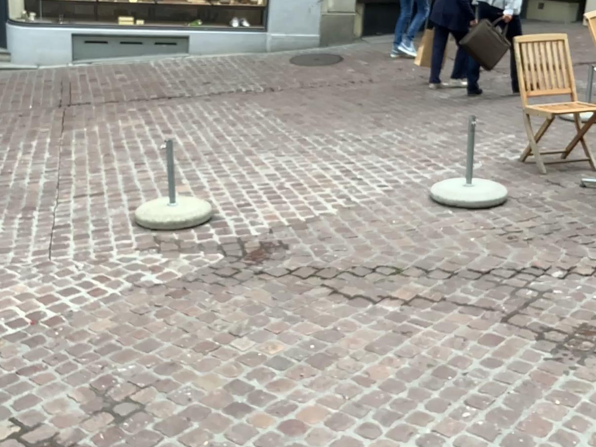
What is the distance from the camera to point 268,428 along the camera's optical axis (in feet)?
8.73

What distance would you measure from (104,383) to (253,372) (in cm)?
55

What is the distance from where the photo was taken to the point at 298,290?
3.75m

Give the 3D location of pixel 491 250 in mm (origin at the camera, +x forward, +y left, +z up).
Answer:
(4241, -1010, -135)

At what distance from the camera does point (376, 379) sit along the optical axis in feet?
9.72

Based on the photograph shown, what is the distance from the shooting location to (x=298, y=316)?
11.4ft

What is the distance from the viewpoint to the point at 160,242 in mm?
4399

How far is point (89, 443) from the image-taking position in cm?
259

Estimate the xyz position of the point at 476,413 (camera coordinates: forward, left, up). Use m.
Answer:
(2.75, -0.60, -0.63)

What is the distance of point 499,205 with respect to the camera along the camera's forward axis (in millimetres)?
4897

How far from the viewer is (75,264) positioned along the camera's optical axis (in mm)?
4090

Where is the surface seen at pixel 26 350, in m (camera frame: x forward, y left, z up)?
(3.21, 1.09, -0.51)

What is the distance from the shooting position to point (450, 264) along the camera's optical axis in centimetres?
405
